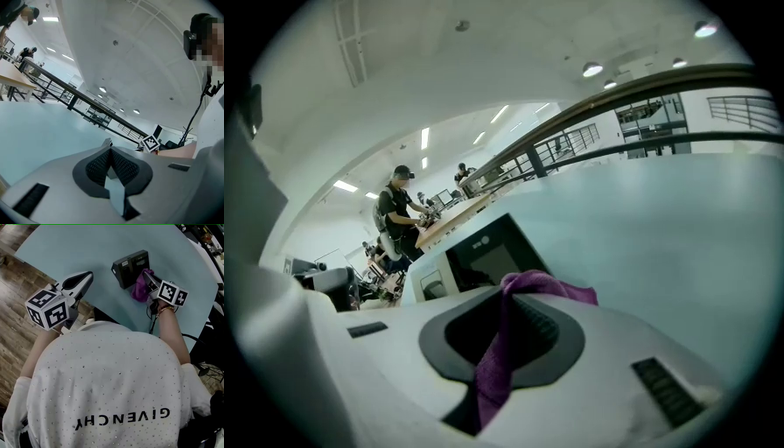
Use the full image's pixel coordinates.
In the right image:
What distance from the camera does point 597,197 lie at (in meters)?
0.28

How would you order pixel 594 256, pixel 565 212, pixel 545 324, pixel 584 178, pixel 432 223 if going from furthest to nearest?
1. pixel 432 223
2. pixel 584 178
3. pixel 565 212
4. pixel 594 256
5. pixel 545 324

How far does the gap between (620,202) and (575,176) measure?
30.0 centimetres

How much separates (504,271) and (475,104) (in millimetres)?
2922

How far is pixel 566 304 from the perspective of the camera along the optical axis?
0.225ft

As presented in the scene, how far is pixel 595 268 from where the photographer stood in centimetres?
14.3

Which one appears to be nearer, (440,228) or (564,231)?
(564,231)

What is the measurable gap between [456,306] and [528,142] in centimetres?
84.4

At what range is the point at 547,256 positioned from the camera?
8.27 inches

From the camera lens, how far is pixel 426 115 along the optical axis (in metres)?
1.54

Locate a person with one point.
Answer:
(400, 218)

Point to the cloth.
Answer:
[494,371]

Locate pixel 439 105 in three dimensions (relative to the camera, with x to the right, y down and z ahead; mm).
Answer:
(-1072, -1881, 1611)

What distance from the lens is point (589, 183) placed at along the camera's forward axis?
1.198ft

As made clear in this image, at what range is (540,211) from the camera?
14.52 inches

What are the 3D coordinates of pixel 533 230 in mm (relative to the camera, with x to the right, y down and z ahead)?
(65, 24, 303)

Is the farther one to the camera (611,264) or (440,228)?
(440,228)

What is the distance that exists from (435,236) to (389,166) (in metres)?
5.00

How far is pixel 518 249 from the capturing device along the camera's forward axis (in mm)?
134
